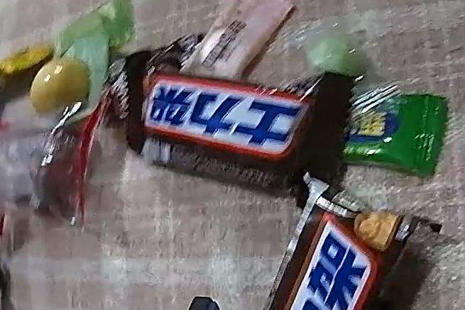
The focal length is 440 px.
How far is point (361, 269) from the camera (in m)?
0.105
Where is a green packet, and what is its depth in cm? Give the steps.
Pixel: (394, 130)
Edges: (351, 121), (444, 137)
Span in pixels = √((444 - 351)² + (137 - 121)²) = 94 px
True span ≈ 2.8 cm
Depth = focal length · true span / span in pixels = 440 · 2.8 / 94 = 13.1 cm
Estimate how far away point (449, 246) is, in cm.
11.9
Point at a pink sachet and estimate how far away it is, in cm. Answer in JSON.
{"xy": [248, 18], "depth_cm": 14.4}
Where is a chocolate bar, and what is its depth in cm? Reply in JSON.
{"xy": [343, 252], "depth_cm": 10.7}
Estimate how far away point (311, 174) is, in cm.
12.2
